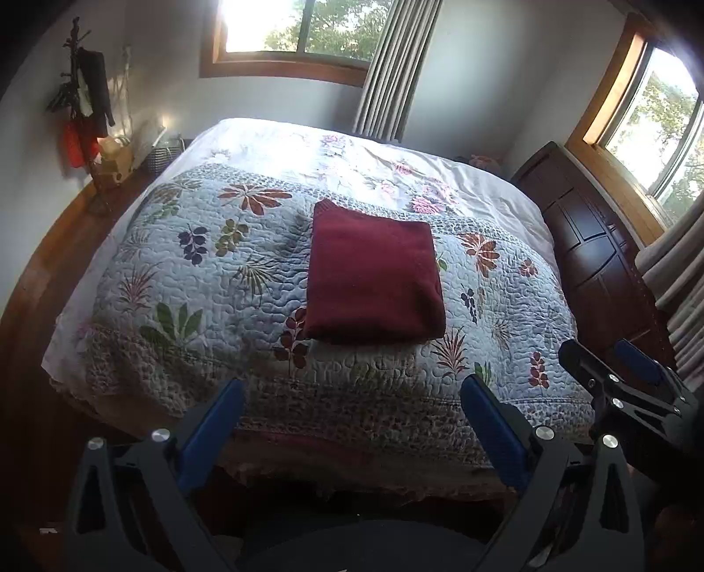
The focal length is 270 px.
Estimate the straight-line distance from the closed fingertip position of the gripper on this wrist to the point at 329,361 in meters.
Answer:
0.314

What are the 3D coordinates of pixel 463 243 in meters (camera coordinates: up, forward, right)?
(0.151, 0.662, 0.293)

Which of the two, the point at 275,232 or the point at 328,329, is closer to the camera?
the point at 328,329

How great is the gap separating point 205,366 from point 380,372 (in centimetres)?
31.2

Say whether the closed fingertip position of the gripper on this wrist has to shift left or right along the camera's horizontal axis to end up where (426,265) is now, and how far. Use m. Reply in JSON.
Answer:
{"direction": "right", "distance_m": 0.133}

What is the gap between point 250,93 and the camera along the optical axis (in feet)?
5.213

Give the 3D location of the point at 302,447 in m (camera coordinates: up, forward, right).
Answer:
(-0.327, 0.532, -0.110)

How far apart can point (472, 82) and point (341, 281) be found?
203.6 centimetres

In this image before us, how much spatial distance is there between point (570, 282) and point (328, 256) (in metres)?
1.193

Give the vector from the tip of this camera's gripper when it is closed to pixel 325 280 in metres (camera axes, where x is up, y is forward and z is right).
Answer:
(0.067, 0.307, -0.043)

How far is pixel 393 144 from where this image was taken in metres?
1.843

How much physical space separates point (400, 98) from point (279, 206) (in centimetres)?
159.9

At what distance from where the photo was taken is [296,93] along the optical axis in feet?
5.276

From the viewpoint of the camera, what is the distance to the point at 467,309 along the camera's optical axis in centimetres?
56.2

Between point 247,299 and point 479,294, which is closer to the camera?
point 247,299

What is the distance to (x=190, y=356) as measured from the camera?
16.34 inches

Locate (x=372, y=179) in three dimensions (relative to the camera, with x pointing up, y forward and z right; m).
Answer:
(0.544, 1.138, 0.090)

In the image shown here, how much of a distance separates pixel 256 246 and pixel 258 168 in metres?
0.744

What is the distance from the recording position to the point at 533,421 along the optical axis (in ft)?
1.575

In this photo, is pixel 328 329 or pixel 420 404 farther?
pixel 420 404

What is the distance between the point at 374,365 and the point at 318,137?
4.324 ft

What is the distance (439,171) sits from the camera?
4.132 feet

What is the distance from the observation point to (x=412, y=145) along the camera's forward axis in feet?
6.178

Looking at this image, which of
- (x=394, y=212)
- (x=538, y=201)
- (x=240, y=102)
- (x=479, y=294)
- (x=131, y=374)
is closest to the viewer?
(x=131, y=374)

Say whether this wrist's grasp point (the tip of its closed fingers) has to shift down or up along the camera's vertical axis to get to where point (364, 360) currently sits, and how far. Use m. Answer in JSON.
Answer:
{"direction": "down", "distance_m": 0.064}

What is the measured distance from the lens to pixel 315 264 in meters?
0.457

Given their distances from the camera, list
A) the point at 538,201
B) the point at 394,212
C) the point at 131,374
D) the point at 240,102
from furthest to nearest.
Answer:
the point at 240,102
the point at 538,201
the point at 394,212
the point at 131,374
